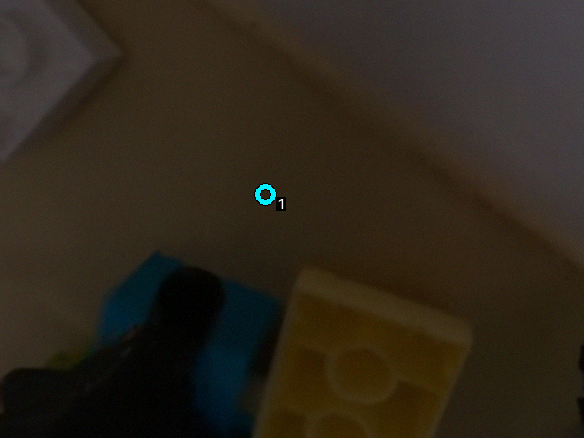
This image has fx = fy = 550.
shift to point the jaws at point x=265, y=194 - left by 2.3cm, then up by 1.3cm
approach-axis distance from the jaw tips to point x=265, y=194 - 3.0cm
